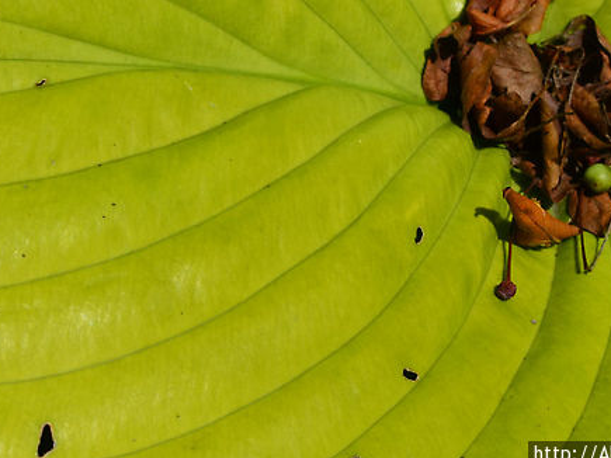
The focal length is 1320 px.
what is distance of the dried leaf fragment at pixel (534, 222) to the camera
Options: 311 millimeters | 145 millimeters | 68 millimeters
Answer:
311 millimeters
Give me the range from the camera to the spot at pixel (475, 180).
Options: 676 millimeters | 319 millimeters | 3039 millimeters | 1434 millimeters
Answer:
319 millimeters
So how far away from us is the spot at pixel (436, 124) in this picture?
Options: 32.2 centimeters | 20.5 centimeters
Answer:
32.2 centimeters
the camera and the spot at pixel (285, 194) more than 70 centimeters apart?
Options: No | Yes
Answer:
No
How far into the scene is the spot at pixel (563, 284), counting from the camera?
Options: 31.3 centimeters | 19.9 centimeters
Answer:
31.3 centimeters
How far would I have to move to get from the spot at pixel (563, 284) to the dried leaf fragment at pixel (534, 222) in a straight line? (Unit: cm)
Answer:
1.7 centimeters
